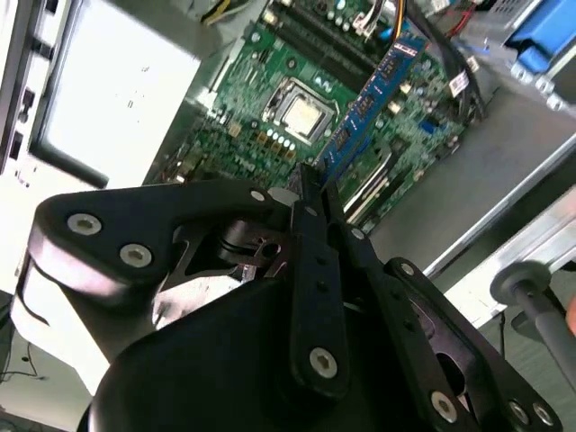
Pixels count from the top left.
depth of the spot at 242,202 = 11 cm
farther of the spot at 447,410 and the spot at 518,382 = the spot at 518,382
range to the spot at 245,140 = 40 cm
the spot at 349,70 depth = 36 cm
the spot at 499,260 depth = 50 cm
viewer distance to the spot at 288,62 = 36 cm
